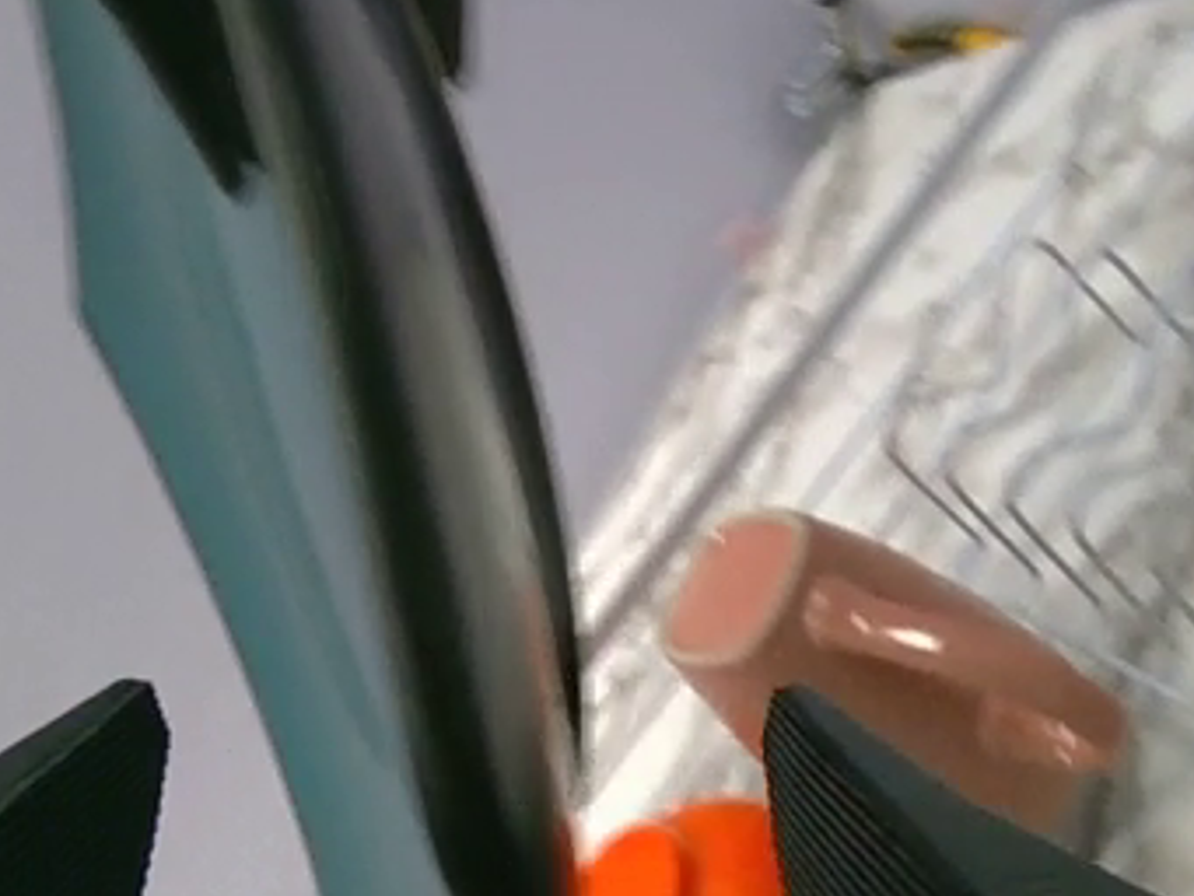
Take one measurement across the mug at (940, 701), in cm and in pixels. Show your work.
Real size ≈ 12.0 cm
Edges: (676, 588), (1108, 773)
Apparent size = √((1108 − 676)² + (773 − 588)²) = 470 px
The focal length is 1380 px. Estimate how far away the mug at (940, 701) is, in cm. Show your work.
Depth = focal length × real size ÷ apparent size = 1380 × 12.0 ÷ 470 = 35.2 cm
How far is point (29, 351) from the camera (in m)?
0.66
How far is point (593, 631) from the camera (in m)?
0.71
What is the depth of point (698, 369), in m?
0.78
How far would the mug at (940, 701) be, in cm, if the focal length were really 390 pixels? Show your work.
Depth = focal length × real size ÷ apparent size = 390 × 12.0 ÷ 470 = 10.0 cm
